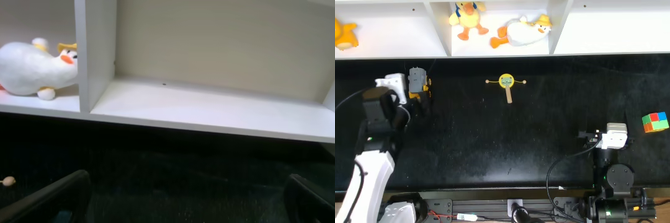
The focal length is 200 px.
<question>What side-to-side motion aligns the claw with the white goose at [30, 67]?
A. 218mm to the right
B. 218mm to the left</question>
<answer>B</answer>
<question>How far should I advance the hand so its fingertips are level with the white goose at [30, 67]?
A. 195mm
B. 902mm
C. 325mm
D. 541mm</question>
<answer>A</answer>
